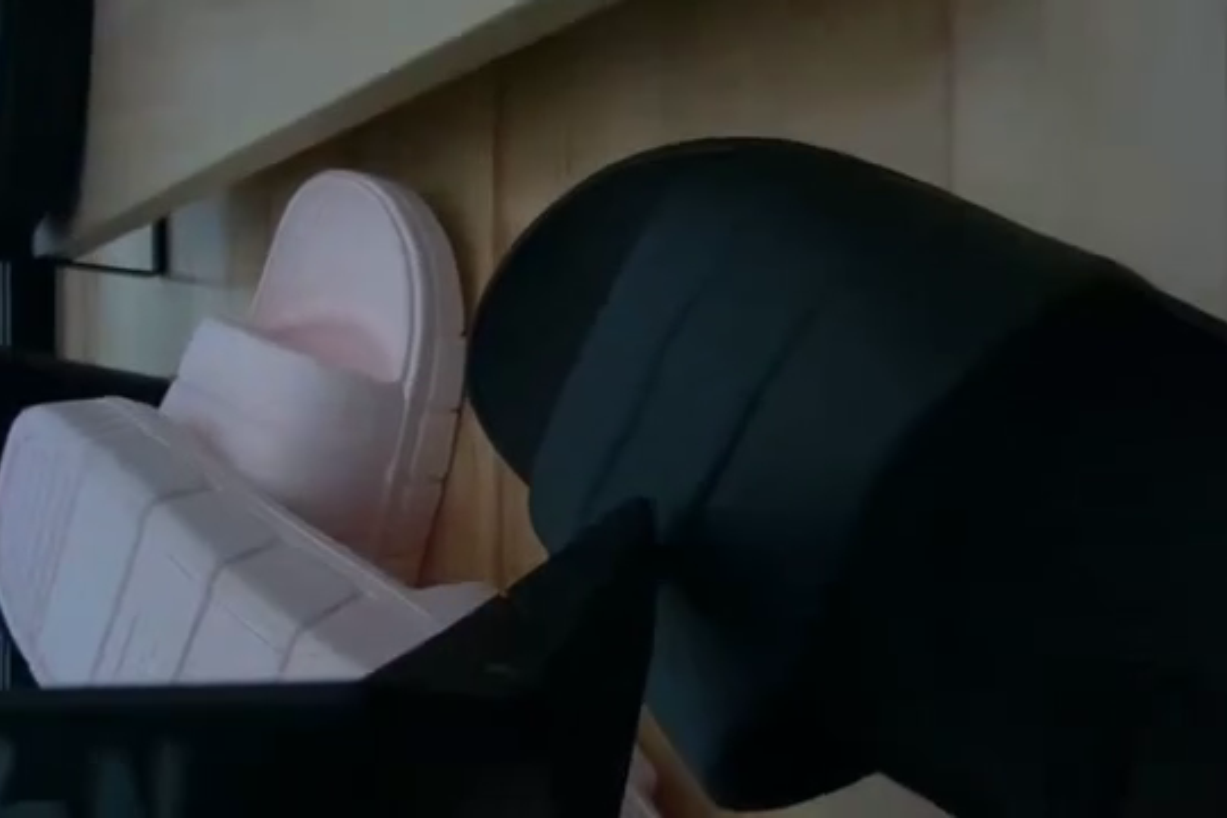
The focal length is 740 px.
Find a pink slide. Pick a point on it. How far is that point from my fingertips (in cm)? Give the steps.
Where the fingertips would meet: pixel (788, 544), depth ≈ 11.0 cm
Pink slide: pixel (314, 389), depth ≈ 20.7 cm
Ahead = object depth - fingertip depth = 20.7 - 11.0 = 9.7 cm
Right of the fingertips ≈ -12.5 cm
Down from the fingertips ≈ -2.6 cm
Straight-line distance = sqrt(ahead^2 + right^2 + down^2) = sqrt(9.7^2 + (-12.5)^2 + (-2.6)^2) = 16.0 cm
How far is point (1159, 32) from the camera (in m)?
0.132
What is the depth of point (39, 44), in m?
0.276
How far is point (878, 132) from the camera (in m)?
0.160
